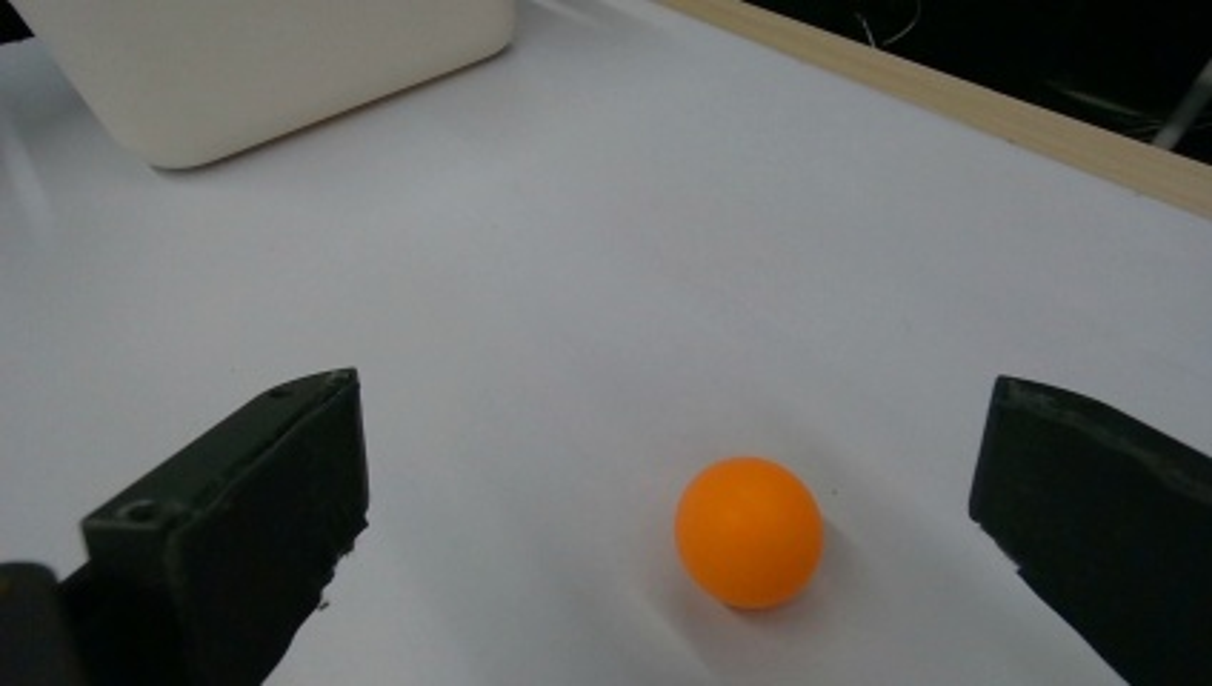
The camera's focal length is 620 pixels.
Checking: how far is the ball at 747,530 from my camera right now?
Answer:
16.0 cm.
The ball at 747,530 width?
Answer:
Around 3.9 cm across.
